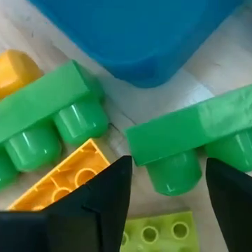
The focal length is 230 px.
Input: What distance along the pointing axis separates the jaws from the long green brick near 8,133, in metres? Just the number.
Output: 0.012
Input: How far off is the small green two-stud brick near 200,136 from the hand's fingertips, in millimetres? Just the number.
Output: 21
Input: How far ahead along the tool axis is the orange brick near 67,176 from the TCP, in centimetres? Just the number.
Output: 0.8
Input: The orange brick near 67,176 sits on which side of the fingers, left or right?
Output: left
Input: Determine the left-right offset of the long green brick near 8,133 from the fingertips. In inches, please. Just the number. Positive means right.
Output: -3.2
